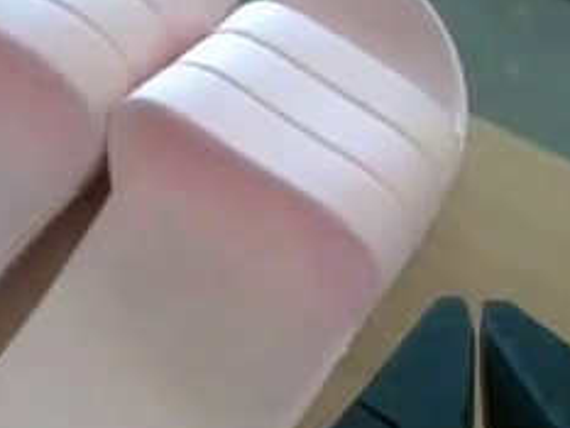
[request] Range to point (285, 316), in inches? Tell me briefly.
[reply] The distance between the lens and point (285, 316) is 10.1 inches.
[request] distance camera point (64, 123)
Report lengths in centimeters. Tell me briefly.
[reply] From the viewpoint of this photo, point (64, 123) is 26.7 centimeters away.
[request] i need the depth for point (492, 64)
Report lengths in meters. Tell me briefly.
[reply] From the lens, point (492, 64) is about 1.652 meters away.
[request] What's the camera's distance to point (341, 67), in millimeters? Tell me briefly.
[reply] The camera is separated from point (341, 67) by 262 millimeters.
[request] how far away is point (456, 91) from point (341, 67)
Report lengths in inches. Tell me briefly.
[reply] A string stretched from point (341, 67) to point (456, 91) would measure 1.9 inches.
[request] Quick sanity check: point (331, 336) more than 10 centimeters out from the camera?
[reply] Yes.
